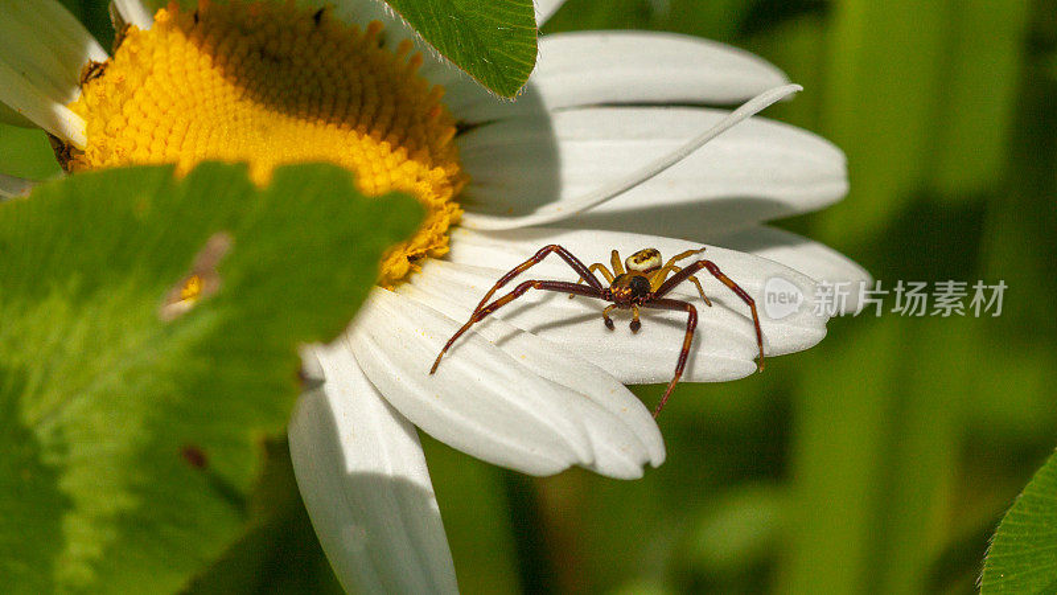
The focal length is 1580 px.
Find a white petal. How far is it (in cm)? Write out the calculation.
Location: (657, 332)
Edge pixels: (415, 277), (819, 340)
Apparent span = sqrt((819 - 415)**2 + (340 - 277)**2) = 409 px
Physical span ~ 1.6 cm
Distance = focal length * physical span / apparent span = 1580 * 1.6 / 409 = 6.2 cm
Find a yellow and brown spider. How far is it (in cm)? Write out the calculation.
Location: (622, 294)
Edge pixels: (488, 291), (755, 302)
Apparent span = sqrt((755 - 488)**2 + (302 - 291)**2) = 267 px
Physical span ~ 1.1 cm
Distance = focal length * physical span / apparent span = 1580 * 1.1 / 267 = 6.5 cm
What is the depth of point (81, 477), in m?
0.038
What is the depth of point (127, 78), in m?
0.061
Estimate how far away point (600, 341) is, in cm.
6.0
